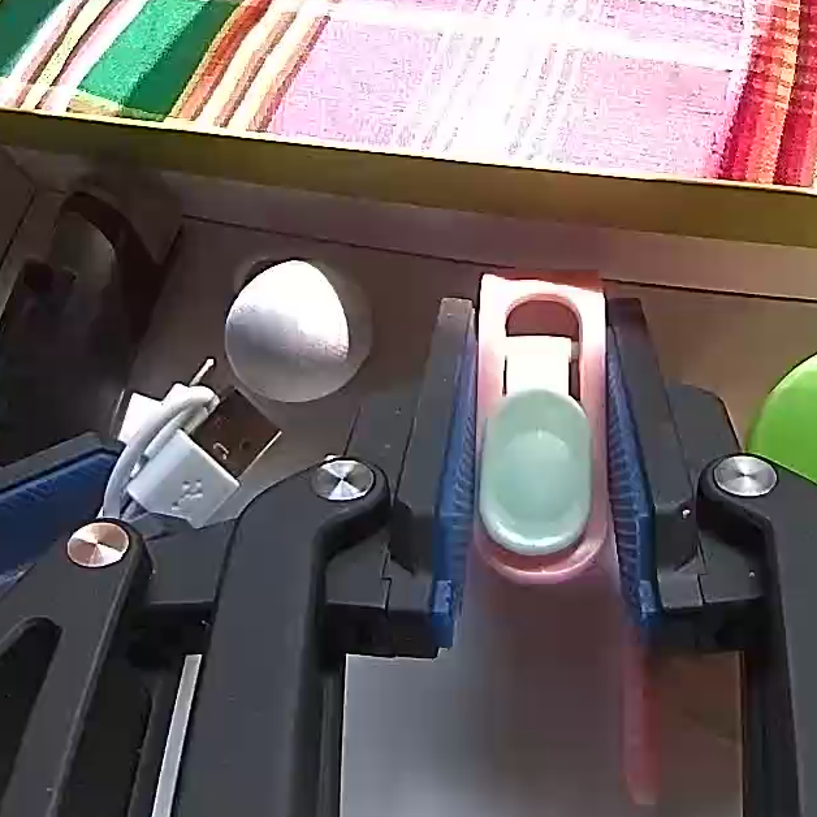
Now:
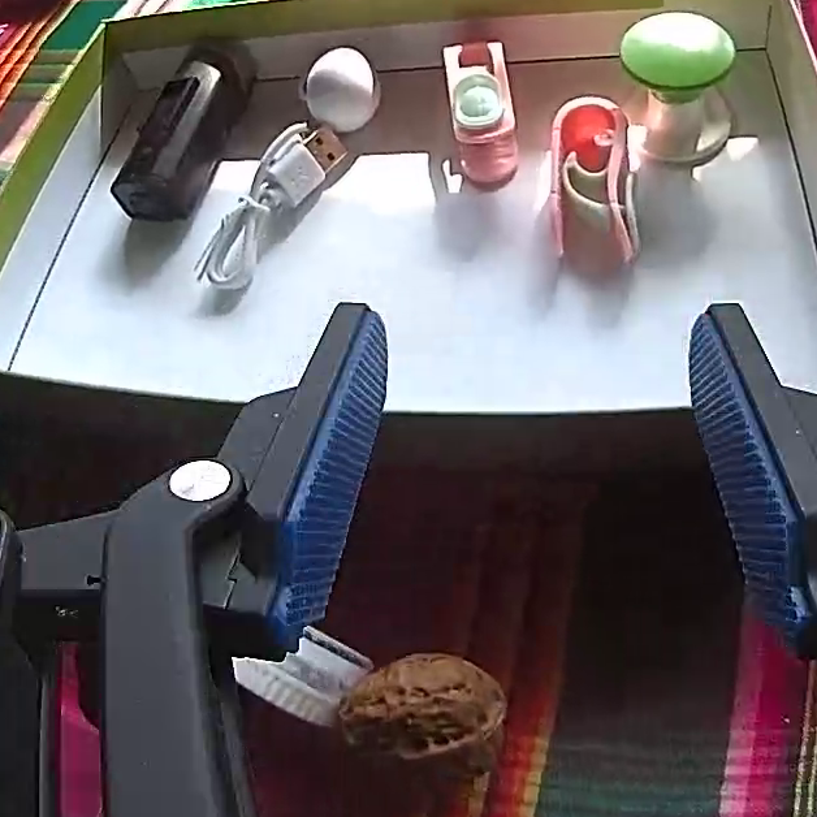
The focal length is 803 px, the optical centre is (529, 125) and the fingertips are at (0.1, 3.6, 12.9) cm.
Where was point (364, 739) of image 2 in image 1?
out of view
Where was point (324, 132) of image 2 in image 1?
[246, 404]
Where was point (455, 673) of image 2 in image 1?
out of view
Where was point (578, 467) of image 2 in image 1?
out of view
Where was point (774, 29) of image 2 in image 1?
out of view
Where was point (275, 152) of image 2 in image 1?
[148, 443]
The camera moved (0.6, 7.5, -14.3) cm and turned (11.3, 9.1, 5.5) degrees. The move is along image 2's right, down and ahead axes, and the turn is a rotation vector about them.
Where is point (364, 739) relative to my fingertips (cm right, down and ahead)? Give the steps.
Match in image 1: out of view, so can't triangulate
Depth ≈ 11.3 cm
Right of the camera ≈ -3.0 cm
Down from the camera ≈ 11.3 cm
Offset = (right, down, depth) − fingertips = (-3.0, 11.3, 11.3) − (0.1, 3.6, 12.9) = (-3.1, 7.7, -1.6) cm
Between the fingers? no
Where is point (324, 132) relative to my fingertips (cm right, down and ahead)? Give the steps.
Match in image 1: (246, 404)
Lens distortion: significant, but it mostly cancels in the depth
Corrected for the turn = (246, 404) rotated by (-11.3, -9.1, -5.5) degrees = (96, 667)
Shift in y = 667 − 132 = 535 px
Pixels from centre = 667 − 125 = 542 px
Depth = (focal length × move down − pixels from centre × move ahead) ÷ shift = (803 × 7.5 − 542 × (-14.3)) ÷ 535 = (6022.5 − (-7750.6)) ÷ 535 = 13773.1 ÷ 535 = 25.7 cm
Right of the camera = (x − centre x) × depth ÷ focal length = (324 − 529) × 25.7 ÷ 803 = -6.6 cm
Down from the camera = (y − centre y) × depth ÷ focal length = (132 − 125) × 25.7 ÷ 803 = 0.2 cm
Offset = (right, down, depth) − fingertips = (-6.6, 0.2, 25.7) − (0.1, 3.6, 12.9) = (-6.7, -3.4, 12.8) cm
Between the fingers? no
